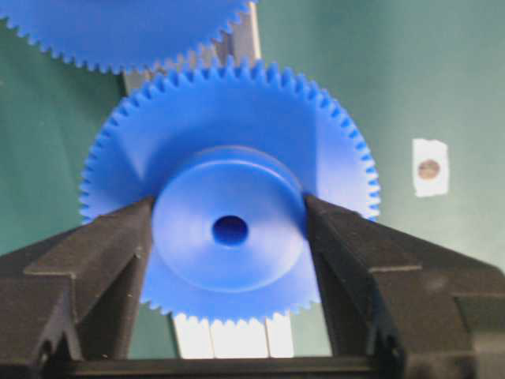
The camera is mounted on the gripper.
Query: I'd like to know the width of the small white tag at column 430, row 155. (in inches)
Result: ~0.7 in.
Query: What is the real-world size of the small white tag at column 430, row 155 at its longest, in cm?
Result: ~3.1 cm.
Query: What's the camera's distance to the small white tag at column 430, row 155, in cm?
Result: ~26.5 cm.
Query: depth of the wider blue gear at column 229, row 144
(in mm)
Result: ~160 mm.
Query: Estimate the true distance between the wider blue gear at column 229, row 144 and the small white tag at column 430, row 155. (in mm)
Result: ~147 mm.
